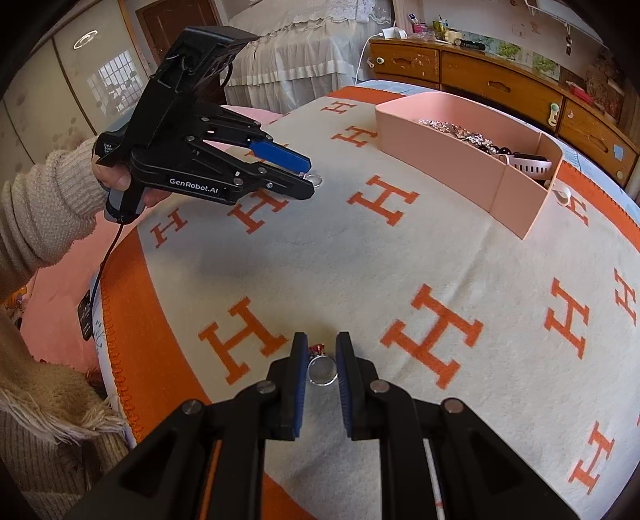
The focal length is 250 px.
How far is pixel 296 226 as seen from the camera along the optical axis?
0.18 m

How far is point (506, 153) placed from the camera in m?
0.18

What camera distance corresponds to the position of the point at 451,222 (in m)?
0.16

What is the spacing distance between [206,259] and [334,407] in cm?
14.9

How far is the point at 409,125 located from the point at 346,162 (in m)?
0.07

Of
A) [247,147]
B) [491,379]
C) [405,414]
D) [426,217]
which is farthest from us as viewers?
[247,147]

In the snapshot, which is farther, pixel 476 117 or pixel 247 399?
pixel 476 117

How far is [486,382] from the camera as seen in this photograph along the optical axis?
100mm

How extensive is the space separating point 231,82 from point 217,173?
7.187 feet

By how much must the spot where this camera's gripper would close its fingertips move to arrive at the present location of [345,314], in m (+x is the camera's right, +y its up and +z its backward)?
(0.013, 0.014, -0.010)

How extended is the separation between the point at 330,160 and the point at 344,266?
131mm

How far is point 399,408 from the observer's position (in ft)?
0.22

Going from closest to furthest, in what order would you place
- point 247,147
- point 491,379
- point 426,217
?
point 491,379 < point 426,217 < point 247,147

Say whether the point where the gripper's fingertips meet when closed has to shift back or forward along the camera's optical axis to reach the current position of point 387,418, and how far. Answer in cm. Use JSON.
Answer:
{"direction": "back", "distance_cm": 6.5}

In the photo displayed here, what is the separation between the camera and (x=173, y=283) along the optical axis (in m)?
0.18

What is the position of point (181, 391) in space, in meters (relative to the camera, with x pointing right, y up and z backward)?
(-0.092, -0.076, -0.130)

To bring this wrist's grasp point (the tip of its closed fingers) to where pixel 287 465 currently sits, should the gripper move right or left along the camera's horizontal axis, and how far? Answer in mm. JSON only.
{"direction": "left", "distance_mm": 19}

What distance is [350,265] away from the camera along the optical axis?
15.7 centimetres

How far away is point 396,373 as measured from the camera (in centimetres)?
11.6

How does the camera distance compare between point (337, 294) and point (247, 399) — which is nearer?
point (247, 399)

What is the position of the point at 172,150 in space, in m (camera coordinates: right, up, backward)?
(-0.097, 0.082, -0.122)

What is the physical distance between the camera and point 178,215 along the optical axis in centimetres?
23.6

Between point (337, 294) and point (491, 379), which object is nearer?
point (491, 379)

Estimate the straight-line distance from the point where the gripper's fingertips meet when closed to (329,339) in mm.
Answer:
5

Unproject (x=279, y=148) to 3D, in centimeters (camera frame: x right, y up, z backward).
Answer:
(-3.7, 11.5, -19.8)

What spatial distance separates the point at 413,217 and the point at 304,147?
6.36 inches

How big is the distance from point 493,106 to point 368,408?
1.05 meters
